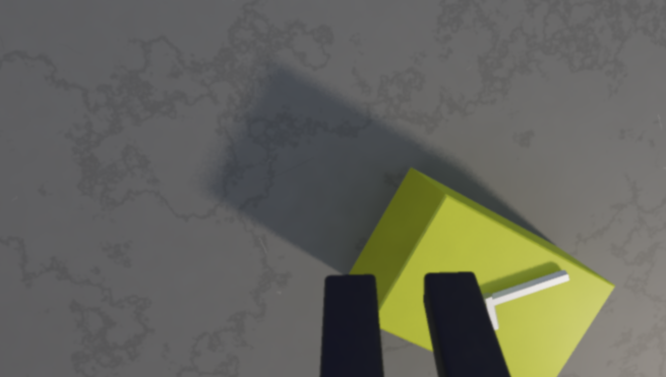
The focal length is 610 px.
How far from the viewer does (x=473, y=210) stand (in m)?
0.246

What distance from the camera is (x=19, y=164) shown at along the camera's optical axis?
0.259m

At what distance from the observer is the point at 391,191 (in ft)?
0.954

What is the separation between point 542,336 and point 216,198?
0.158 m

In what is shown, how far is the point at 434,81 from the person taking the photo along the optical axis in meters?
0.280

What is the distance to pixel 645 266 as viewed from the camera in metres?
0.327

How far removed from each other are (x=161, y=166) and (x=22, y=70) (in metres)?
0.066

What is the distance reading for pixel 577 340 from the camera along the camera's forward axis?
0.271 m

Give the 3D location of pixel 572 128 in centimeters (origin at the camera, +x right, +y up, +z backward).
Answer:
(11.9, 3.0, -29.8)

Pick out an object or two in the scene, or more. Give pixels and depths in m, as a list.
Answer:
- box (498, 263): 0.254 m
- hex key (521, 292): 0.254 m

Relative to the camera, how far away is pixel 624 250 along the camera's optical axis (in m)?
0.322

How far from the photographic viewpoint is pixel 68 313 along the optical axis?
0.279 meters

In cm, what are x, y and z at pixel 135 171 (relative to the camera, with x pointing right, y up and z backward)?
(-8.6, 0.8, -26.8)
